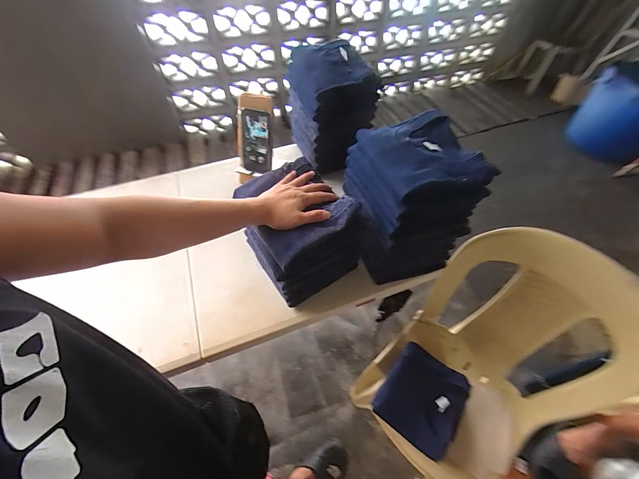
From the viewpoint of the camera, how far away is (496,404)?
0.803 m

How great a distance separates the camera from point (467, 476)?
72.6cm

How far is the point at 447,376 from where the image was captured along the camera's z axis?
773 mm

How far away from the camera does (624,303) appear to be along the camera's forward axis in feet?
1.995

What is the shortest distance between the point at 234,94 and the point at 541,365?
2818 millimetres

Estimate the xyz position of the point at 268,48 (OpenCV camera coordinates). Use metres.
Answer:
(-0.417, -1.575, 2.345)

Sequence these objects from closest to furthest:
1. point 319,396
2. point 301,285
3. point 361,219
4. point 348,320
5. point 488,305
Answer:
point 361,219, point 301,285, point 488,305, point 319,396, point 348,320

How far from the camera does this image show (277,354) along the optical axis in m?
1.380

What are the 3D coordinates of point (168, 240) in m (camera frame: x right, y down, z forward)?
(-0.225, 0.001, 0.424)

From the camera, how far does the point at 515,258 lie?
0.729 m

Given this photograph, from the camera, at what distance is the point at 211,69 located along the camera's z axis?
90.18 inches

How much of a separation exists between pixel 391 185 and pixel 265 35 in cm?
251.3

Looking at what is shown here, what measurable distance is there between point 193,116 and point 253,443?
267.5 centimetres

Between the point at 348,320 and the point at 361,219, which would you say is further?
the point at 348,320

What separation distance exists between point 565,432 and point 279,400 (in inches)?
45.19

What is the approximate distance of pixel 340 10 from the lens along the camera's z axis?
2260 mm

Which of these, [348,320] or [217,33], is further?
[217,33]

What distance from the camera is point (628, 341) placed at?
0.622 metres

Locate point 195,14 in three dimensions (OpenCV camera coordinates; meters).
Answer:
(-0.849, -1.533, 1.943)

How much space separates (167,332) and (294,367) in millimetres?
838

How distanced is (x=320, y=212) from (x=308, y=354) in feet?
3.420

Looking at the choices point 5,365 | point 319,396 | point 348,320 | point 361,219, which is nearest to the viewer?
point 5,365

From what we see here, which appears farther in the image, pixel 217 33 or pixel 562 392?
pixel 217 33
